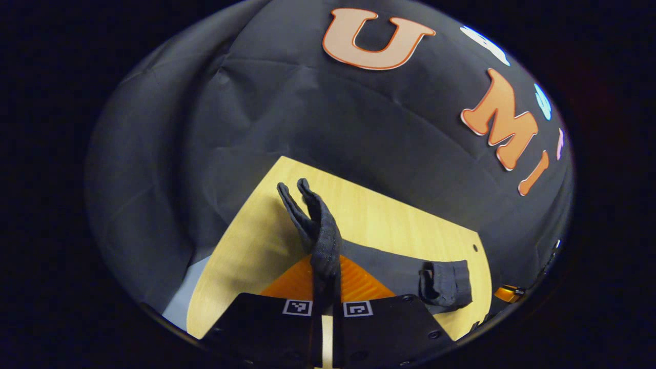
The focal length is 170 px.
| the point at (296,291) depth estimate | 8 cm |
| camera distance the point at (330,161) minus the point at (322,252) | 46 cm |
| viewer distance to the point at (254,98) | 43 cm |
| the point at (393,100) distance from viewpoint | 39 cm |
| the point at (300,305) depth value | 6 cm |
